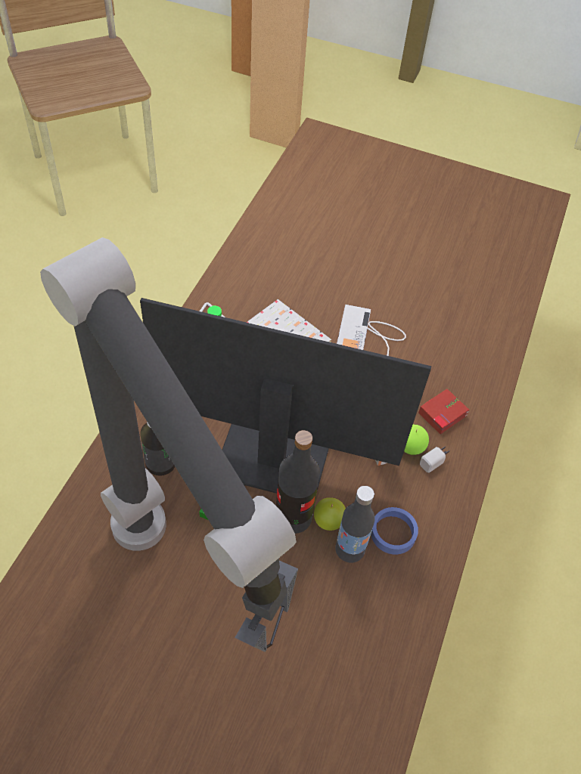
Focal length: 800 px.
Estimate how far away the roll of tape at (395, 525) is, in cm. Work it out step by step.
Physical size ≈ 9.7 cm
Edges: (389, 552), (400, 508)
Size in the image = √((400 - 389)² + (552 - 508)²) = 45 px
Distance from the camera = focal length × physical size / size in the image = 800 × 9.7 / 45 = 172.4 cm
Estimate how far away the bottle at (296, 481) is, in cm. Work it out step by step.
Physical size ≈ 7.1 cm
Edges: (279, 480), (317, 483)
Size in the image = √((317 - 279)² + (483 - 480)²) = 38 px
Distance from the camera = focal length × physical size / size in the image = 800 × 7.1 / 38 = 149.5 cm
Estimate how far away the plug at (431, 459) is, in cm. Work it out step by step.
Physical size ≈ 6.0 cm
Edges: (422, 466), (445, 451)
Size in the image = √((445 - 422)² + (466 - 451)²) = 27 px
Distance from the camera = focal length × physical size / size in the image = 800 × 6.0 / 27 = 177.8 cm
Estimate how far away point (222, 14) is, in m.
4.08
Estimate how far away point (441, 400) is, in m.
1.79
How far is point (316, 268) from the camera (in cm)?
205.0
